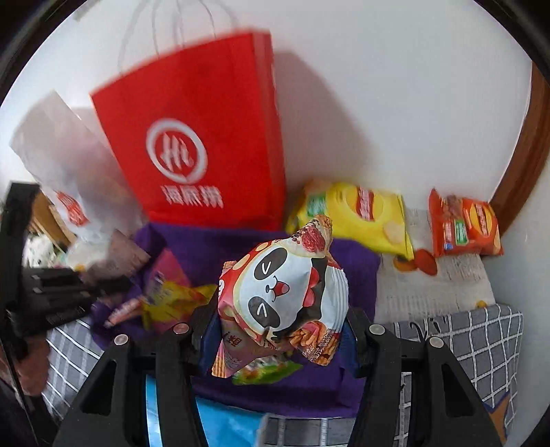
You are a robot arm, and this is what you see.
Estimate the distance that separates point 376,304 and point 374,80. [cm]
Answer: around 28.9cm
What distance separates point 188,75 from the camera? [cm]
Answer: around 13.7cm
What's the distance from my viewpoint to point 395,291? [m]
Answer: around 0.243m
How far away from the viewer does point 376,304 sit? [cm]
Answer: around 23.3cm
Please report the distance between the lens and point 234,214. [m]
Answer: around 0.268m
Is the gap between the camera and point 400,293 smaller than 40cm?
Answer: yep
